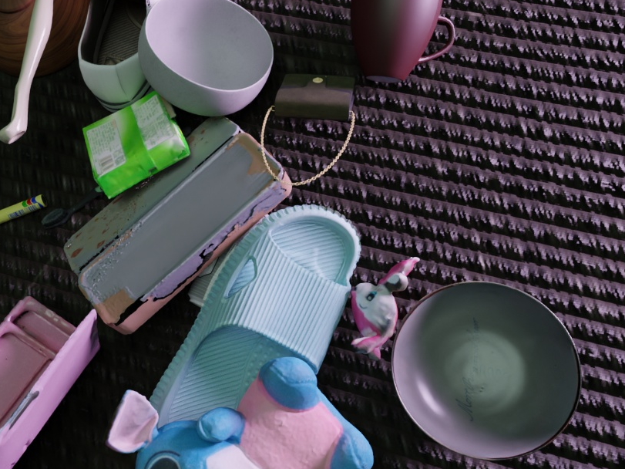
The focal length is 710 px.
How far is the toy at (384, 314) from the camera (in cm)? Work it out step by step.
Edges: (412, 257), (376, 358)
Actual size across the line of sight ≈ 9.6 cm
Size in pixels = √((412 − 376)² + (358 − 257)²) = 107 px
Distance from the camera = focal length × actual size / size in pixels = 710 × 9.6 / 107 = 63.7 cm
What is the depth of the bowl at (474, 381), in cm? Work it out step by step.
Edges: (392, 371), (581, 371)
Actual size across the line of sight ≈ 16.3 cm
Size in pixels = 581 − 392 = 189 px
Distance from the camera = focal length × actual size / size in pixels = 710 × 16.3 / 189 = 61.2 cm
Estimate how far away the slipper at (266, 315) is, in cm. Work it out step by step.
Edges: (307, 205), (196, 420)
Actual size across the line of sight ≈ 21.6 cm
Size in pixels = √((307 − 196)² + (420 − 205)²) = 242 px
Distance from the camera = focal length × actual size / size in pixels = 710 × 21.6 / 242 = 63.4 cm
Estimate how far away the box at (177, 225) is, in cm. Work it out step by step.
Edges: (84, 297), (259, 144)
Actual size across the line of sight ≈ 22.3 cm
Size in pixels = √((259 − 84)² + (297 − 144)²) = 232 px
Distance from the camera = focal length × actual size / size in pixels = 710 × 22.3 / 232 = 68.2 cm
